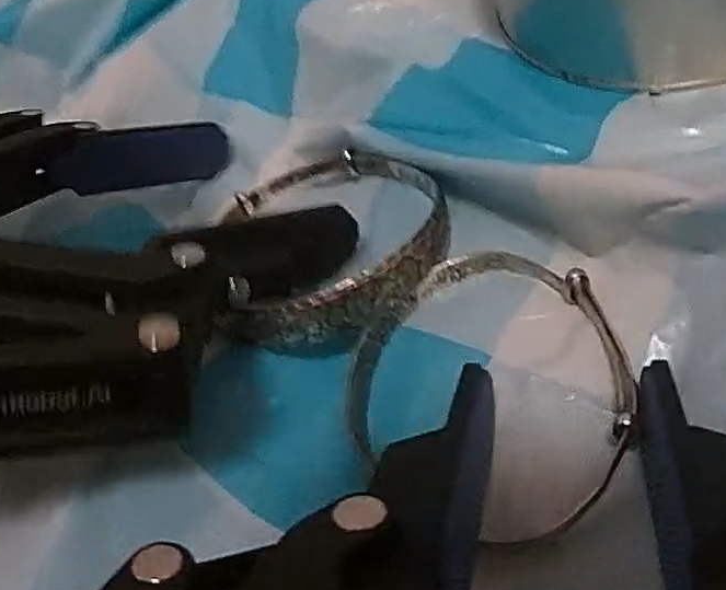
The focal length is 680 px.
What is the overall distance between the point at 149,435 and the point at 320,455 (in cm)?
3.8

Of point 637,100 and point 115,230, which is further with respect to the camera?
point 115,230

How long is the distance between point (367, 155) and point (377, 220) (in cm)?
2.0

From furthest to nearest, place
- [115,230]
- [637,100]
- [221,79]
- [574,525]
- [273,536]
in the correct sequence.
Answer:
[221,79] > [115,230] > [637,100] > [273,536] > [574,525]

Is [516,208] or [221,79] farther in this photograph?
[221,79]

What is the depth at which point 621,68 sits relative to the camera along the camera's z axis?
154 millimetres

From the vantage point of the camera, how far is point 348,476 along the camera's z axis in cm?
13.0

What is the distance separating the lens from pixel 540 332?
0.429ft

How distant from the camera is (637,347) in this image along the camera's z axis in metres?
0.119

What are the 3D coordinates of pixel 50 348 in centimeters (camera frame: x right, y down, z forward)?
(-5.2, 1.0, 10.2)

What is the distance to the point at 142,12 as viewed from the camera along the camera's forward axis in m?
0.286

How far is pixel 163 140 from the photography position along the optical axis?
198mm

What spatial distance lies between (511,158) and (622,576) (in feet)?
0.309

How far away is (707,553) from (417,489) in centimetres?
3.9

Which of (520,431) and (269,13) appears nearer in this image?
(520,431)

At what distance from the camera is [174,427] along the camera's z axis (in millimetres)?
111

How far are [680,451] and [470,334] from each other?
0.059 meters

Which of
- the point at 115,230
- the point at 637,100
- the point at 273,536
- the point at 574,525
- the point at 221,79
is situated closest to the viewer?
the point at 574,525

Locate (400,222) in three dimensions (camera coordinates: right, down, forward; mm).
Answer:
(9, -17, 164)

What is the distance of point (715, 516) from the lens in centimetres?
7.2

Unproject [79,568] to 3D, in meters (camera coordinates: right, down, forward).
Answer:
(-0.064, 0.057, 0.127)

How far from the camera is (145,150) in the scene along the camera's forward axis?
19.3cm

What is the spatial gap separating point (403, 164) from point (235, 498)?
8.9cm
